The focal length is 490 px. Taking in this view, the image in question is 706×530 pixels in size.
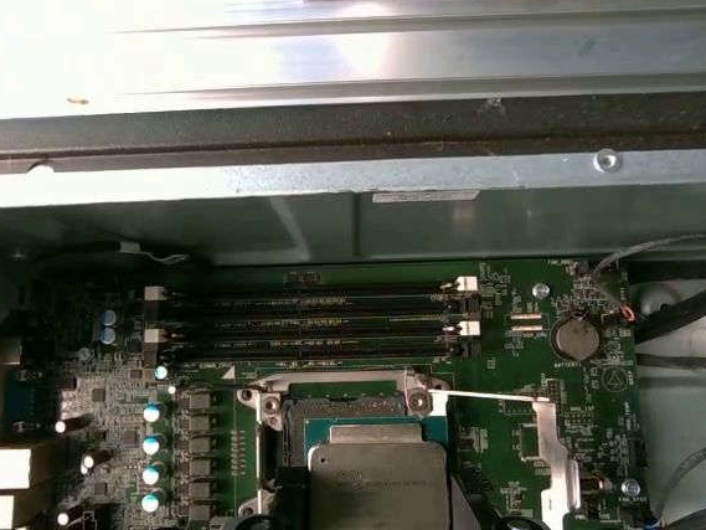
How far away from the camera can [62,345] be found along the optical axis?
0.24m

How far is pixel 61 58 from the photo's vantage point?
0.930ft

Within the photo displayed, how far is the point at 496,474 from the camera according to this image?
231 millimetres

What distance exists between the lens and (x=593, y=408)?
0.24 m

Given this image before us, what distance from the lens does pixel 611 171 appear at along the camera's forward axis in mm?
99

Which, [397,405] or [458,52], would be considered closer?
[397,405]

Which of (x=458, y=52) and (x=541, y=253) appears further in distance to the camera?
(x=458, y=52)

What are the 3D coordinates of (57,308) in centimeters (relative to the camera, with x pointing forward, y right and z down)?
(24.5, -15.1, 2.2)

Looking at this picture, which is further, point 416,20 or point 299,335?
point 416,20

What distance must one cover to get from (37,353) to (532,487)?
9.74 inches

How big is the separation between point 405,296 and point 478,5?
0.575 ft

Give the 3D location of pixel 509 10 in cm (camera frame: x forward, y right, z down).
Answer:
(28.4, 8.9, -14.5)

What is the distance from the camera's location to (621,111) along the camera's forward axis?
0.10 meters

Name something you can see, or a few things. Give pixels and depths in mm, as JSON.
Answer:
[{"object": "thin lever", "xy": [493, 396], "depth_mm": 230}]

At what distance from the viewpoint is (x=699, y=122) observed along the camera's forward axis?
0.10 m

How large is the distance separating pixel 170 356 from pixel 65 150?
15.4 centimetres

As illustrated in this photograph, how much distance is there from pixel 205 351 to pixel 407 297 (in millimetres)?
104

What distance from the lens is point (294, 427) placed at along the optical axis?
23.3 cm
